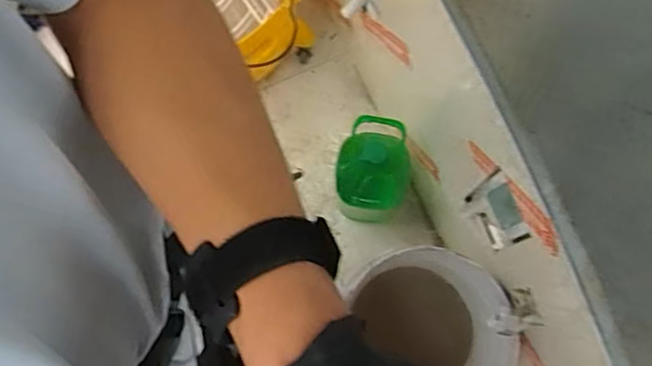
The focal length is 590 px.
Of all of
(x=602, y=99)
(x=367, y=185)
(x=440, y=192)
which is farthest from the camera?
(x=440, y=192)

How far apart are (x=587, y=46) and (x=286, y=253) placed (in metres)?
0.403

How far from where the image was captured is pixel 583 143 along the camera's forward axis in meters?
0.593

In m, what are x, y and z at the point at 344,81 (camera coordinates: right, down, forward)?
(0.048, -0.257, 1.487)

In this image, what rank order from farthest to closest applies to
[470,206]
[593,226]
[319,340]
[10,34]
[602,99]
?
[470,206]
[593,226]
[602,99]
[10,34]
[319,340]

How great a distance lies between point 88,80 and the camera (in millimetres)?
277

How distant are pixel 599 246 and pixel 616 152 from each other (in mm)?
156

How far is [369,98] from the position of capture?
4.811ft

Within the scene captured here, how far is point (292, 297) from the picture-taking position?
0.223 m

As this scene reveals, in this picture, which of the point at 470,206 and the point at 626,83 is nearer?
the point at 626,83

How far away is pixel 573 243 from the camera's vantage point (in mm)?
694

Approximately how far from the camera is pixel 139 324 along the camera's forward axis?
0.329 metres

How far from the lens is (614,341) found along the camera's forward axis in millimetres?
661

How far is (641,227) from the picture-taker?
1.828 ft

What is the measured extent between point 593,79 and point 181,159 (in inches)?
16.37

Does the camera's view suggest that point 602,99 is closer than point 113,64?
No

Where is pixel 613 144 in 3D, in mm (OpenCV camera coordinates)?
(265, -35, 540)

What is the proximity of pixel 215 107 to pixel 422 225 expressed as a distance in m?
1.200

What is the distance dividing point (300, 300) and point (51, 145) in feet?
0.433

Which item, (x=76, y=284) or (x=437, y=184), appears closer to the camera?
(x=76, y=284)

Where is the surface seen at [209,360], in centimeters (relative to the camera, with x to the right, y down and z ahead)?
(-5.7, 8.7, 28.6)

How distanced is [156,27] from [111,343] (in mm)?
169

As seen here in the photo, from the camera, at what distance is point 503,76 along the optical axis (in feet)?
2.333
